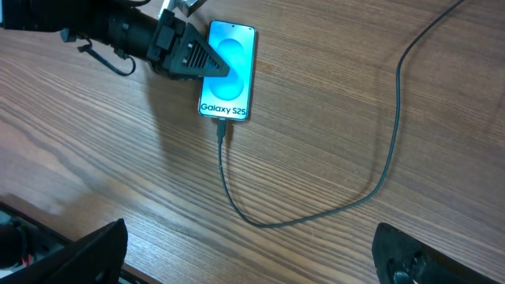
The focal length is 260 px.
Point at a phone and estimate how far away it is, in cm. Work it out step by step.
Position in the image: (225, 95)
Opposite edges: (222, 117), (235, 24)
Apparent size = sqrt((235 - 222)^2 + (117 - 24)^2) = 94 px
Physical size: about 14.3 cm
Distance from the camera = focal length * physical size / apparent size = 260 * 14.3 / 94 = 39.6 cm
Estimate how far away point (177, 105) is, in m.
0.395
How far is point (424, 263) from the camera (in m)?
0.068
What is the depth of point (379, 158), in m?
0.334
